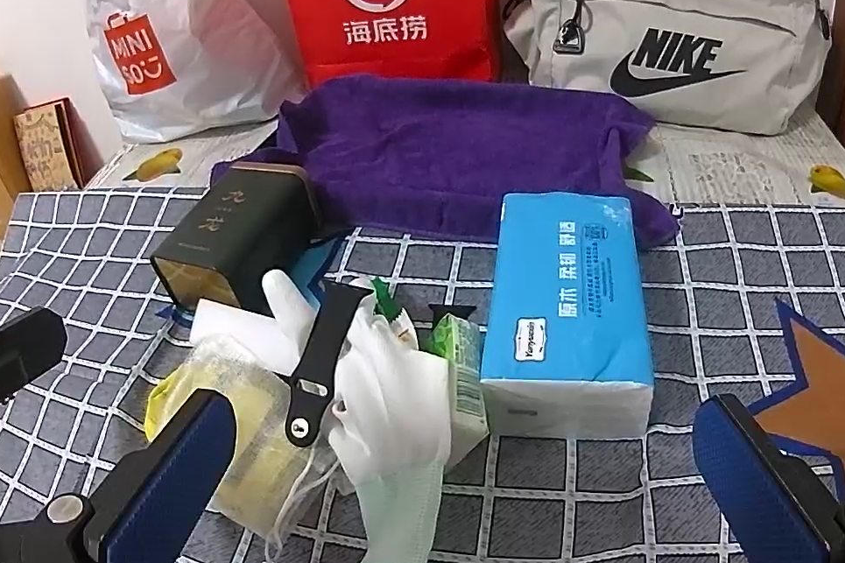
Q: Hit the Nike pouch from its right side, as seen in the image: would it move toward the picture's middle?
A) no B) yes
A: B
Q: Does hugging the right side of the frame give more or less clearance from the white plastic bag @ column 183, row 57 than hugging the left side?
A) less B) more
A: B
